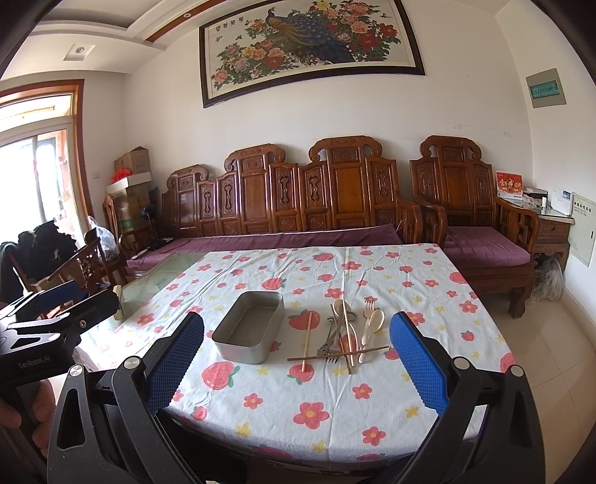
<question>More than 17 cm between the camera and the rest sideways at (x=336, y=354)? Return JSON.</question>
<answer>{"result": true}</answer>
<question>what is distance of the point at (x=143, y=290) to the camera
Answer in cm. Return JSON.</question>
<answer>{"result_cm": 80.6}</answer>
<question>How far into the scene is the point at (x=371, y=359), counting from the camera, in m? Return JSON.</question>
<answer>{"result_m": 0.407}</answer>
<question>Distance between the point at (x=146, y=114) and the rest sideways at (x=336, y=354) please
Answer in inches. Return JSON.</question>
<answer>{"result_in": 108.1}</answer>
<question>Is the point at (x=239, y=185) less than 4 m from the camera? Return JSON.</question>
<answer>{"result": true}</answer>
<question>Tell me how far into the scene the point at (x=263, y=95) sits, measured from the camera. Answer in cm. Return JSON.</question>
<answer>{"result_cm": 148.1}</answer>
